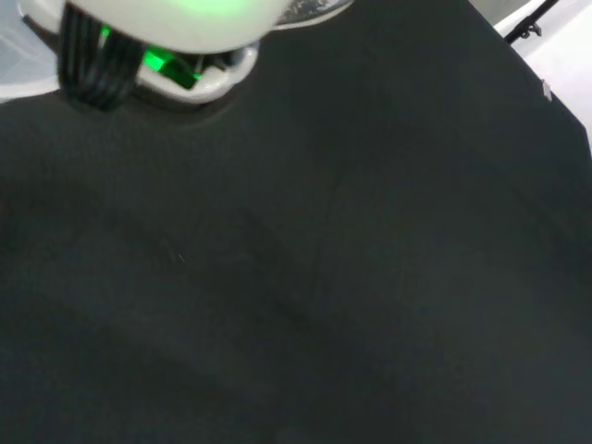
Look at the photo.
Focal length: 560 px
Depth of the spot at column 376, row 303 from the viewer?
=> 45.5 centimeters
For this image, determine the depth of the spot at column 443, row 362.
=> 47.9 centimeters
Which is more close to camera, the spot at column 180, row 393 or the spot at column 504, row 98?
=> The spot at column 180, row 393
Please identify which of the spot at column 377, row 279 and the spot at column 334, row 75 is nearest the camera.
=> The spot at column 377, row 279
Next, the distance between the spot at column 504, row 98 and the spot at column 334, row 75.
=> 36.8 centimeters
